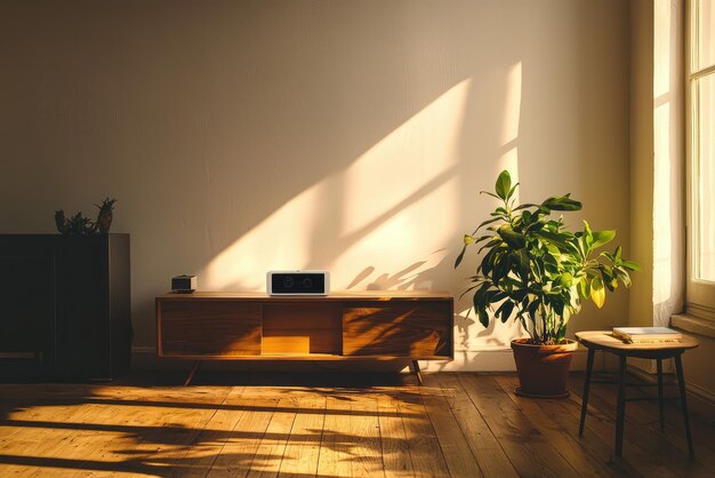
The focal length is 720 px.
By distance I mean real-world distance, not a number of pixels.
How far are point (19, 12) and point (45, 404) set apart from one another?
2.40m

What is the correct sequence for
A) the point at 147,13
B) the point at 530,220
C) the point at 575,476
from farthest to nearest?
the point at 147,13, the point at 530,220, the point at 575,476

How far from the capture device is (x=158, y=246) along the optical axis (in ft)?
14.4

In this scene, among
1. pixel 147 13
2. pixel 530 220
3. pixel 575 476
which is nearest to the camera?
pixel 575 476

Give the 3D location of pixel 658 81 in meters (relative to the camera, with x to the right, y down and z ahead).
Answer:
(1.61, -0.84, 3.89)

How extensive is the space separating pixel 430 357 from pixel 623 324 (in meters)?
1.22

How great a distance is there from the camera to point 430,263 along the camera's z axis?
437 cm

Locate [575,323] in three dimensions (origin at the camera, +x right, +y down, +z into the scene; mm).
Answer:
(1303, 503, 4340)

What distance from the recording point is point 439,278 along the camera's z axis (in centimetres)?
437

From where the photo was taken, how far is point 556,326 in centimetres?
394

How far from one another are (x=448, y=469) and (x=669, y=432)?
1.08 m

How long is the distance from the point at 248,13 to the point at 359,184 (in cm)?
123

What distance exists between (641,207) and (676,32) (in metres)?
0.95

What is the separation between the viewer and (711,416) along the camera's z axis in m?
3.28

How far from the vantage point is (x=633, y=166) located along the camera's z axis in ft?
13.9

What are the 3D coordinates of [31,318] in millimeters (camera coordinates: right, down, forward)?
(-1832, 446, 4070)

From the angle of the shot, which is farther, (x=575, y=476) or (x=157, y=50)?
(x=157, y=50)

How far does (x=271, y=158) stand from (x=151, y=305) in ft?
3.80

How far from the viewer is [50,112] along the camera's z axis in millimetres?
4430

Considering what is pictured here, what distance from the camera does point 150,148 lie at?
4.41 meters

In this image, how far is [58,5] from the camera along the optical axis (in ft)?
14.5

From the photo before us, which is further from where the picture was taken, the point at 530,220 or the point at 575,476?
the point at 530,220
